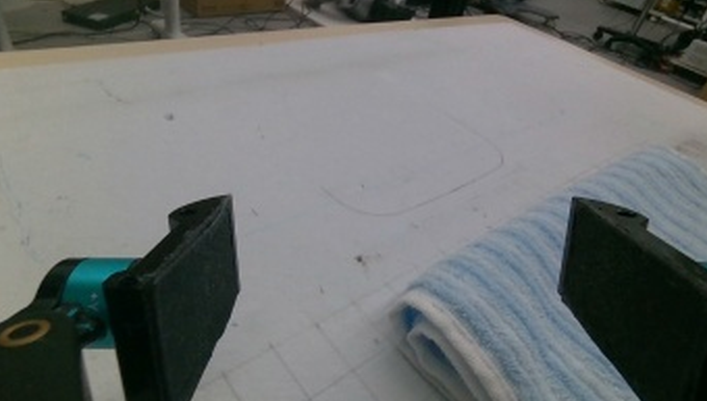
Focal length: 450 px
1. From where this photo was taken, how far away is the surface at 356,223?
A. 13.4 cm B. 7.8 cm C. 23.2 cm
C
2. From where this photo was taken, how far away is the surface at 119,48?
A. 24.4 cm B. 34.3 cm
B
3. From where this photo was taken, how far away is the surface at 518,142?
A. 18.0 cm B. 34.0 cm
B
